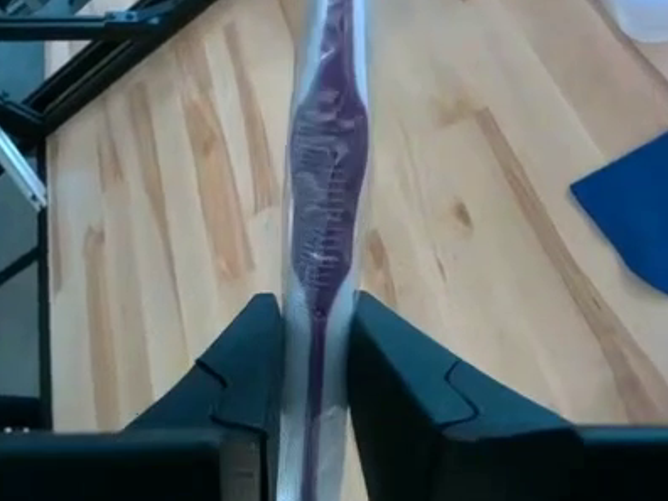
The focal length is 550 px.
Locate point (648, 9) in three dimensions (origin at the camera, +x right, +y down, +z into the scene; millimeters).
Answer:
(179, -139, 330)

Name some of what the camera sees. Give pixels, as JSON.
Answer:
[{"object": "clear wrapper", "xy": [323, 149]}]

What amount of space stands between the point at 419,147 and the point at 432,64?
71 mm

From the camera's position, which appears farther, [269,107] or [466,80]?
[269,107]

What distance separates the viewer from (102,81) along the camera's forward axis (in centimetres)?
65.1

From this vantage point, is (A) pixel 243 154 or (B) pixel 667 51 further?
(A) pixel 243 154

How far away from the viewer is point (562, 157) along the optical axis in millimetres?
371

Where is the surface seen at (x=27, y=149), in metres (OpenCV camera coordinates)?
(-0.405, -0.134, 0.681)

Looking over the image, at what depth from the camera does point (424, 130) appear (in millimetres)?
425

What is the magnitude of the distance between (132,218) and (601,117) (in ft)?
1.414

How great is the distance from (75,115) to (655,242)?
644mm

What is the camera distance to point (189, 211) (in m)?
0.521

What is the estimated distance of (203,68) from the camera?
57.6cm

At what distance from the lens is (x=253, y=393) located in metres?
0.067

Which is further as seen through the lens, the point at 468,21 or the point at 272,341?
the point at 468,21

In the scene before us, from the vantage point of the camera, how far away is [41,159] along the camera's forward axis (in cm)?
68.4

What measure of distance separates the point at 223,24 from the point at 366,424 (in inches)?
22.63

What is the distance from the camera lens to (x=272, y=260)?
457 mm
